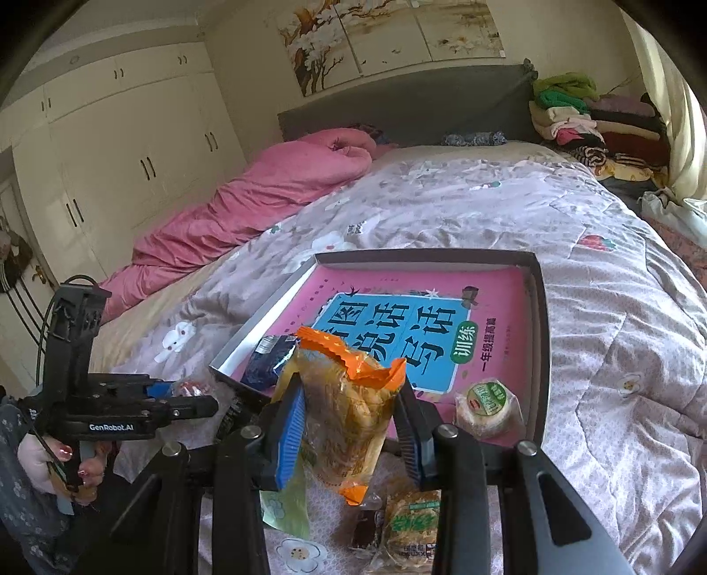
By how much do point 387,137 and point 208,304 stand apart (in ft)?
6.295

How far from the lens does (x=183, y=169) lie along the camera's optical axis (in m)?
1.971

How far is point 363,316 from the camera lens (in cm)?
29.8

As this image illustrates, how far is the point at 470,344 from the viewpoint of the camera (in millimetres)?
220

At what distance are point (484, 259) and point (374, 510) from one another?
27.1cm

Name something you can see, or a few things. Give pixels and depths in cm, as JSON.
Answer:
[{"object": "round cake", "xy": [486, 407], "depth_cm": 14.5}, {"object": "pink blanket", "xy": [248, 208], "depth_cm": 73.3}, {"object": "orange bag", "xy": [349, 398], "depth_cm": 10.1}, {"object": "yellow-green cookie packet", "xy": [411, 531], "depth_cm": 11.0}]

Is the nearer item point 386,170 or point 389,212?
point 389,212

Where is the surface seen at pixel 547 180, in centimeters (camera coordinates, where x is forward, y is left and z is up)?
(54.1, -54.6, 35.8)

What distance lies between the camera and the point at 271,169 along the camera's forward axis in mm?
731

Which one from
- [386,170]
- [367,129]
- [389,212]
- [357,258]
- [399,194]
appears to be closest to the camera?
[357,258]

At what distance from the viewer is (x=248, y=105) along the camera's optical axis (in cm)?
210.8

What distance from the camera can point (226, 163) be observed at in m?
2.379

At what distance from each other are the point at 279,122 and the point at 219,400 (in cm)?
267.2

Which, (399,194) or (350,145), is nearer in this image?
(399,194)

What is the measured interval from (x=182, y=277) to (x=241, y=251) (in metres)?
0.270

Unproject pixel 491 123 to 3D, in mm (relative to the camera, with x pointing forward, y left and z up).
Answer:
(1333, -954, 1260)

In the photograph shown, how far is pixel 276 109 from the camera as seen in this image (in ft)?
6.799

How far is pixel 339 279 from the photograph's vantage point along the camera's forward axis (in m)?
0.371
